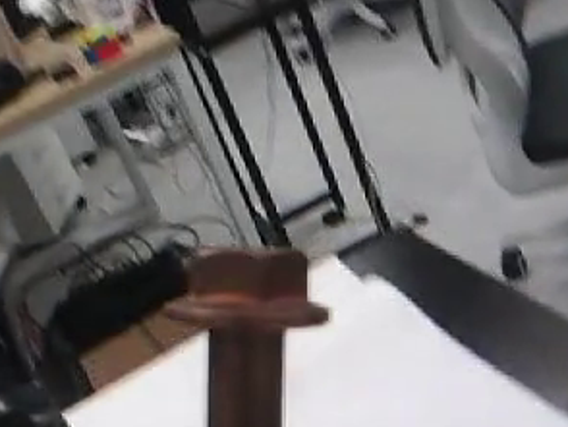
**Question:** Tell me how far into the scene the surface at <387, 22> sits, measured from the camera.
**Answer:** 398.9 centimeters

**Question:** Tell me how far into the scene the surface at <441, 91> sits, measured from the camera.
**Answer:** 319.6 centimeters

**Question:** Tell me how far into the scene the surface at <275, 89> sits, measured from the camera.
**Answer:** 364.5 centimeters

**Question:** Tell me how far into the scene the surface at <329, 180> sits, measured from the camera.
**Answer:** 273.2 centimeters

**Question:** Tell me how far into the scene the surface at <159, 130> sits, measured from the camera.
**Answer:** 375.9 centimeters

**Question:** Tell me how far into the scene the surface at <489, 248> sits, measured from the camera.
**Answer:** 225.2 centimeters

